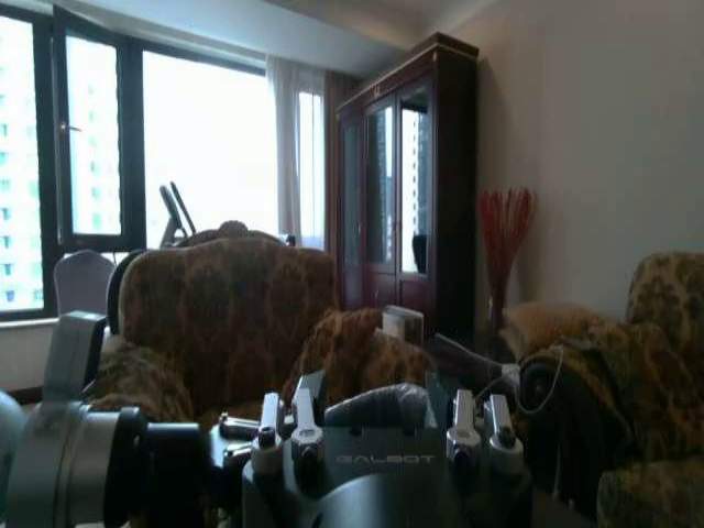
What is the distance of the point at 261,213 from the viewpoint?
383.8 centimetres

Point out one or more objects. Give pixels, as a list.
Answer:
- pale wad (380, 406)

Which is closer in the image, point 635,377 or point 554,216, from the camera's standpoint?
point 635,377

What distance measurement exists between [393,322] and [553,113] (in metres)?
1.437

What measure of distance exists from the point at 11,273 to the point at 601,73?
446.8cm

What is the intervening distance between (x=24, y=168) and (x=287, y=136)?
2237mm

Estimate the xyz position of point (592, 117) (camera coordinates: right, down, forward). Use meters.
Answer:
(1.369, -0.653, 2.054)

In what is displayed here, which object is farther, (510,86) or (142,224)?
(142,224)

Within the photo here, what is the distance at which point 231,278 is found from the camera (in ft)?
5.422

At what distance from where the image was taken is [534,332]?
5.864ft

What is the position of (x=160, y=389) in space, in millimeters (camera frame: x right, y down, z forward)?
(-589, 276, 1069)

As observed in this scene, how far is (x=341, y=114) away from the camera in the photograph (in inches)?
148.68

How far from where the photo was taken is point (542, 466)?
1.419 metres

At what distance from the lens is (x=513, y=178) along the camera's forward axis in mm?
2505

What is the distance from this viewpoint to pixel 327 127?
12.843ft

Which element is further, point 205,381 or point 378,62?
point 378,62

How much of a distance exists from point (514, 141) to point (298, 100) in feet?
7.501

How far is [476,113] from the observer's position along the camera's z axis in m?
2.762
